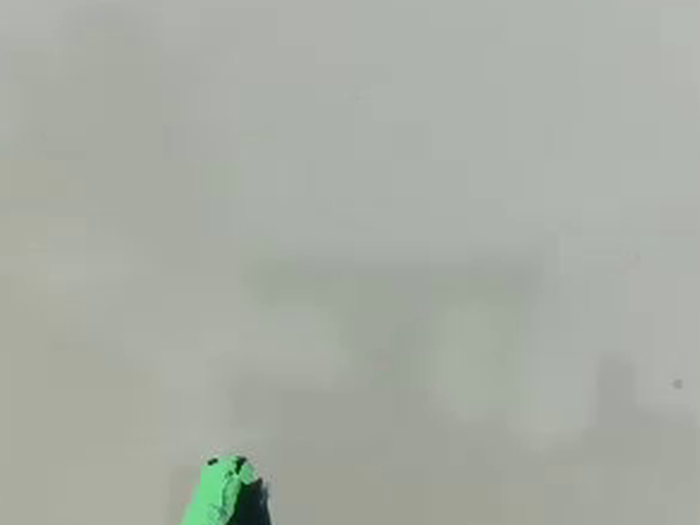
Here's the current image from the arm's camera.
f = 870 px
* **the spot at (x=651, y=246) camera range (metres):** 0.251
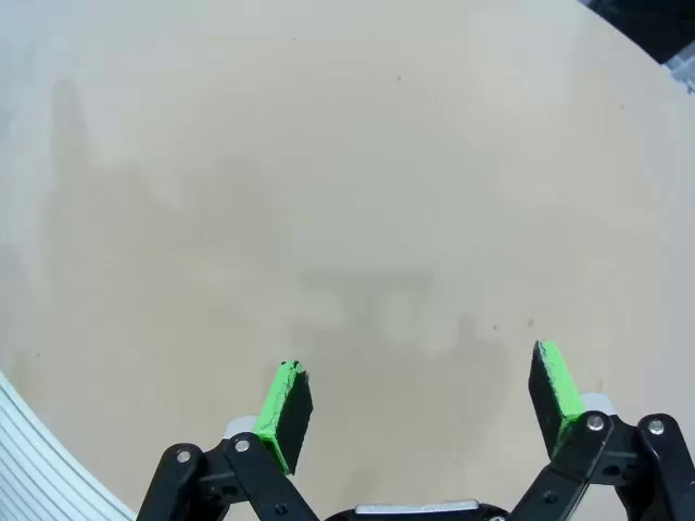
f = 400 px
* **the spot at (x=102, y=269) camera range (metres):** 0.258
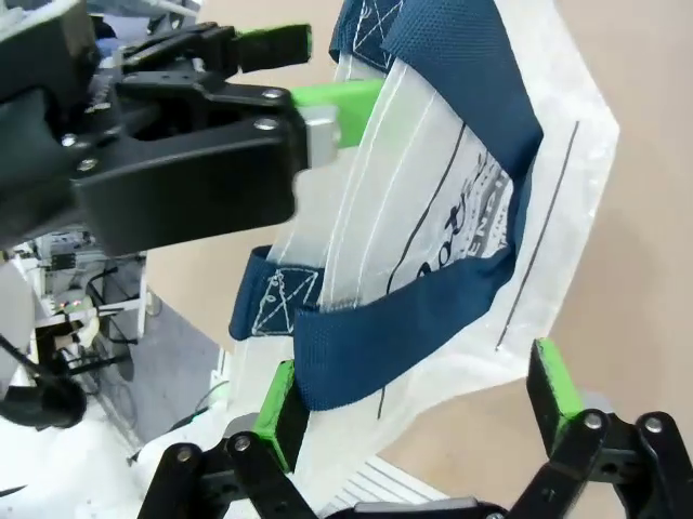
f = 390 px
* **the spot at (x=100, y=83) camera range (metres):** 0.121
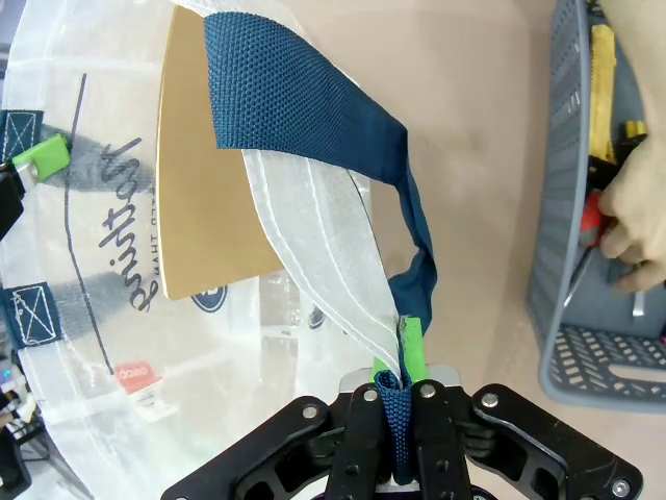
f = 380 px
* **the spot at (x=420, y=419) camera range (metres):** 0.091
